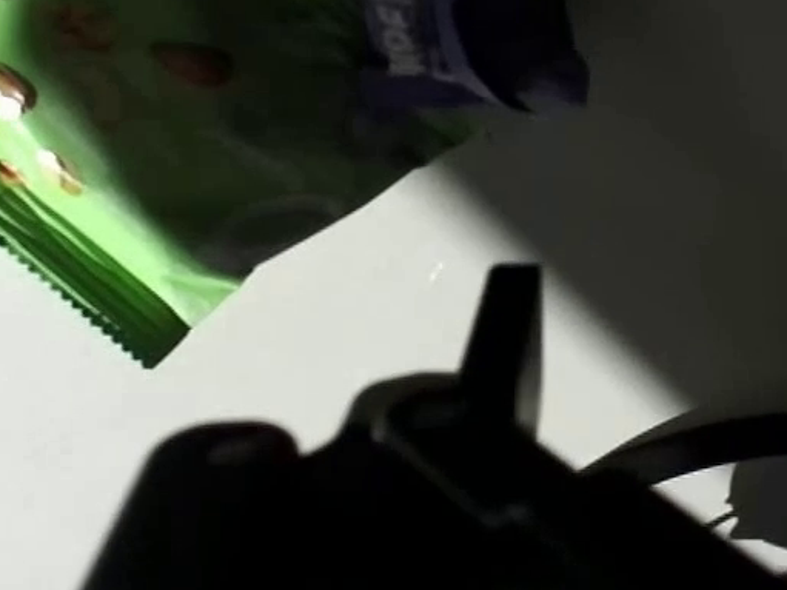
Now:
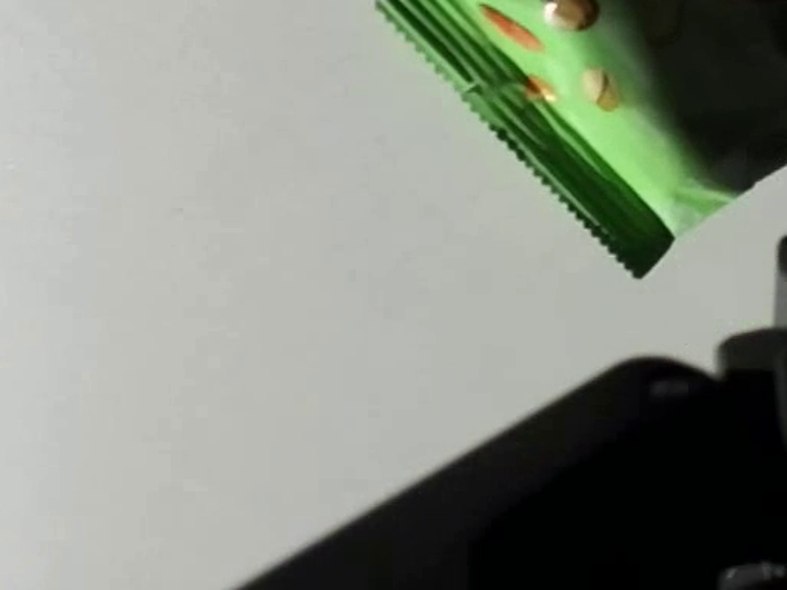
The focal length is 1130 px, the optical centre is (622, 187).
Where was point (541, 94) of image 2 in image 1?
[17, 179]
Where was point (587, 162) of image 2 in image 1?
[79, 248]
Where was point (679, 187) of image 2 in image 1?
[172, 273]
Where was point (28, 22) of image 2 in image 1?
out of view
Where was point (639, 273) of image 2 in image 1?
[150, 364]
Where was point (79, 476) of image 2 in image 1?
out of view
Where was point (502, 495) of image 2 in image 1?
on the gripper
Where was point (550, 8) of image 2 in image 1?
out of view
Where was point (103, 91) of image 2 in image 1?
out of view
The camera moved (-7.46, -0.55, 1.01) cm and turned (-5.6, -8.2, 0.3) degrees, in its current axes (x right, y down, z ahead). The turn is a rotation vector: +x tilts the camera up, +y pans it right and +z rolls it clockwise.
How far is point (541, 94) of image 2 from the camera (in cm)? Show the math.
Same point in image 1: (17, 179)
Lens distortion: small
Corrected for the turn = (17, 179) rotated by (5.6, 8.2, -0.3) degrees = (209, 74)
Shift in x = 209 − 541 = -332 px
Pixels from centre = 209 − 622 = -413 px
Depth = (focal length × move right − pixels from centre × move ahead) ÷ shift = (1130 × (-7.46) − (-413) × 1.01) ÷ (-332) = (-8429.8 − (-417.13)) ÷ (-332) = -8012.67 ÷ (-332) = 24.1 cm
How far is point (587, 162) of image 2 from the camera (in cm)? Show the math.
Same point in image 1: (79, 248)
Lens distortion: small
Corrected for the turn = (79, 248) rotated by (5.6, 8.2, -0.3) degrees = (267, 139)
Shift in x = 267 − 587 = -320 px
Pixels from centre = 267 − 622 = -355 px
Depth = (focal length × move right − pixels from centre × move ahead) ÷ shift = (1130 × (-7.46) − (-355) × 1.01) ÷ (-320) = (-8429.8 − (-358.55)) ÷ (-320) = -8071.25 ÷ (-320) = 25.2 cm
